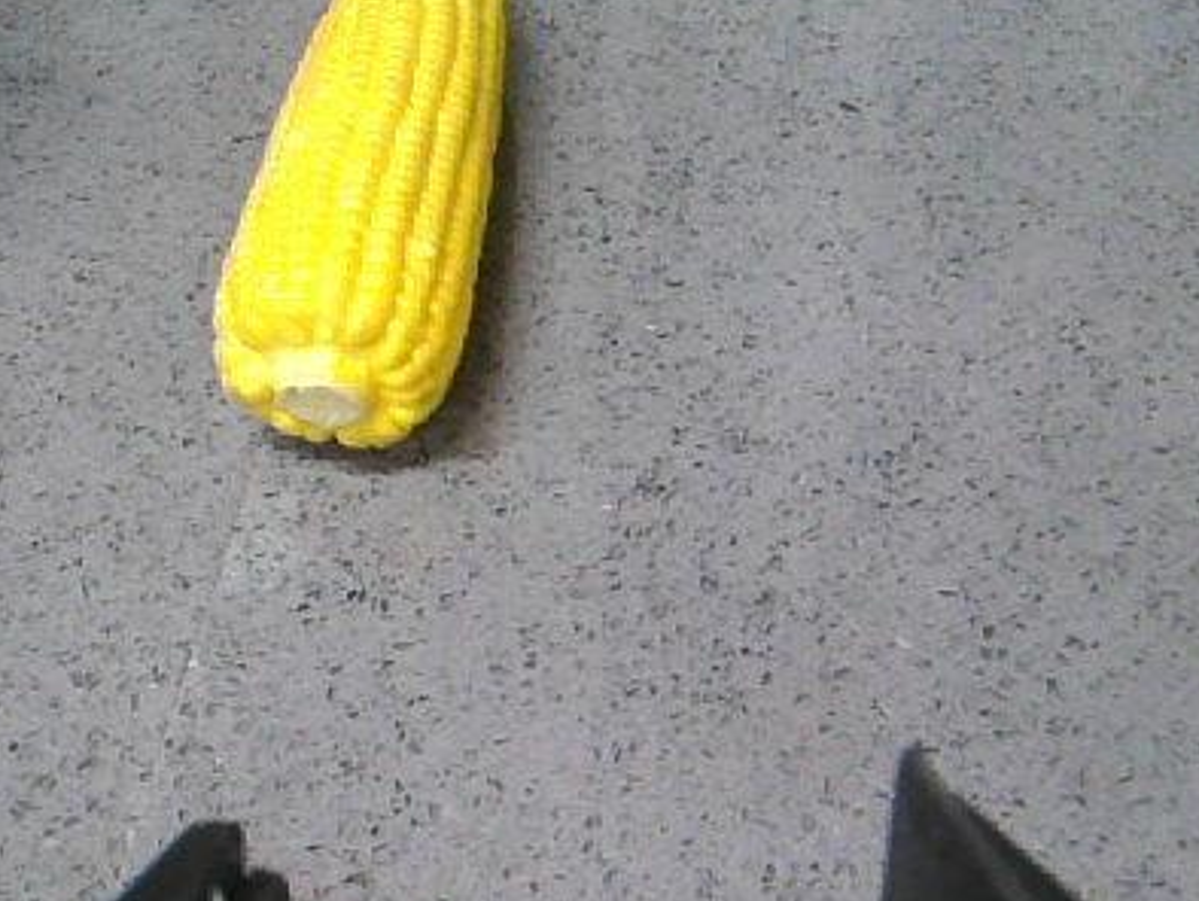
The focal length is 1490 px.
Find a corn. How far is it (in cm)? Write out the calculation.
Location: (354, 257)
Edges: (267, 145), (489, 185)
Apparent size = √((489 - 267)² + (185 - 145)²) = 226 px
True size ≈ 4.8 cm
Distance = focal length · true size / apparent size = 1490 · 4.8 / 226 = 31.6 cm
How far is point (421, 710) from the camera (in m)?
0.28
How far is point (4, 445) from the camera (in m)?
0.33
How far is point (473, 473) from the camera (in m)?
0.32
